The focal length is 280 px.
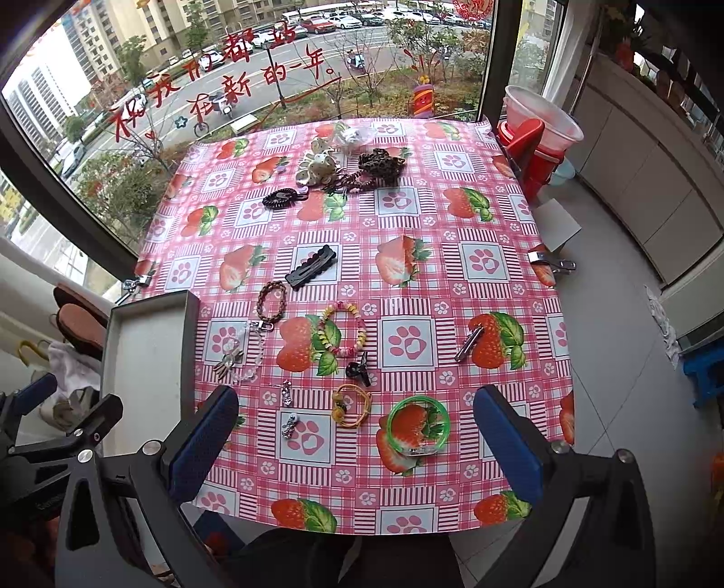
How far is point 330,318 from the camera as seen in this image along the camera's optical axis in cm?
37.6

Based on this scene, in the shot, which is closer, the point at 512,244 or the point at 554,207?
the point at 512,244

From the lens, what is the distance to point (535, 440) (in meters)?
0.069

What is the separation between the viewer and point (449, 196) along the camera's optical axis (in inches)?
17.49

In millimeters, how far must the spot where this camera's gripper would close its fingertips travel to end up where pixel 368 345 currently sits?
228

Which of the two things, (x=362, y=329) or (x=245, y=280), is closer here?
(x=362, y=329)

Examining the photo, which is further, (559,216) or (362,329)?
(559,216)

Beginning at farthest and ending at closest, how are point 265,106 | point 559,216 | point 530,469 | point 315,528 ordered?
point 559,216, point 265,106, point 315,528, point 530,469

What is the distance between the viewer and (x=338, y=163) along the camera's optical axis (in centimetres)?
50.5

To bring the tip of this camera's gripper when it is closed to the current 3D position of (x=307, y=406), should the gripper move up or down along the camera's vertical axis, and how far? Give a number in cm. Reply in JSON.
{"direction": "down", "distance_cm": 8.7}

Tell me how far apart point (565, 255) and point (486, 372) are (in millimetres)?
1128

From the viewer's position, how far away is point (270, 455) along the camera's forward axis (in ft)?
1.019

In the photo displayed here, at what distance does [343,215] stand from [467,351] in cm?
28.8

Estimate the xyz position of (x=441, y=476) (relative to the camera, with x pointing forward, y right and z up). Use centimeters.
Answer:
(28.3, 10.6, -20.4)

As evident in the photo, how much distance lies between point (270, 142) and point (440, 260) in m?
0.501

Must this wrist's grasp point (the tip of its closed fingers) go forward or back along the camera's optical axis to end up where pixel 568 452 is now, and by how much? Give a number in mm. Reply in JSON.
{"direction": "back", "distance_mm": 69}

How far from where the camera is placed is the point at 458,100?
95.1cm

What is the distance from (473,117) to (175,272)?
145.4cm

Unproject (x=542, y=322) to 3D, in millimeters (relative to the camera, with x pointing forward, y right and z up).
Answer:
(345, 279, -21)

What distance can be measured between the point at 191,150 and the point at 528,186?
1.327m

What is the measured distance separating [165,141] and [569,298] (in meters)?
1.592

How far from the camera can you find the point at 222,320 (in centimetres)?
38.9

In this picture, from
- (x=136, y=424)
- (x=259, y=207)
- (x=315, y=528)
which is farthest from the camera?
(x=259, y=207)

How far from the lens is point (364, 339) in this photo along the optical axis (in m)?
0.354

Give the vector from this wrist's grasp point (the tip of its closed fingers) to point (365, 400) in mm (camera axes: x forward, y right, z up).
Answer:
(194, 12, -75)

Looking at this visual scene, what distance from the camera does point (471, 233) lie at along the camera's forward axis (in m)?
0.410

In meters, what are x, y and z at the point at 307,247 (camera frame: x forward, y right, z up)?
(0.426, -0.073, 0.096)
